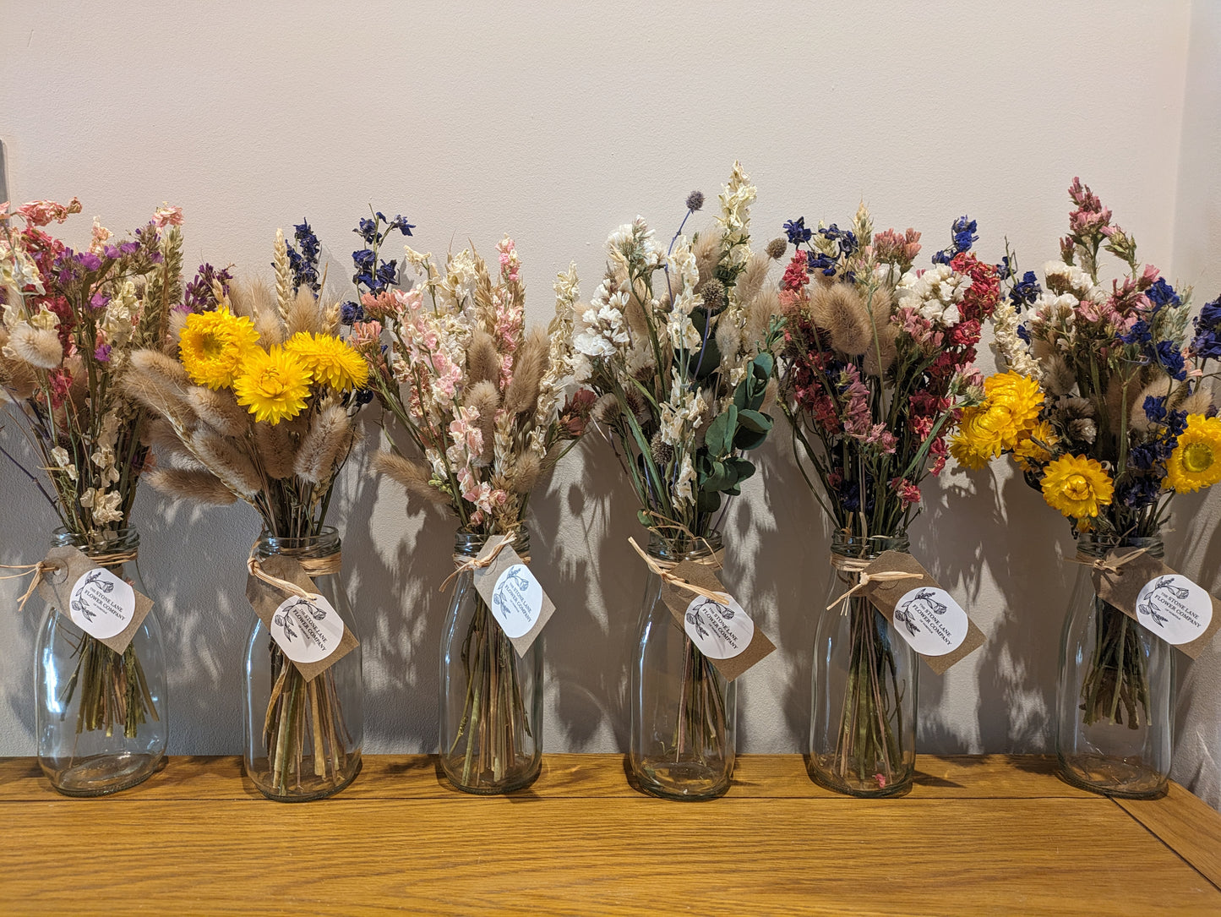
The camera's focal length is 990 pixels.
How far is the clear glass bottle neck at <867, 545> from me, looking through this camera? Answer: 21.4 inches
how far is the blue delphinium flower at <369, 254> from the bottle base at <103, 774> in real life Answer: 12.9 inches
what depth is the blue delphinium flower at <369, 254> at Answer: 21.8 inches
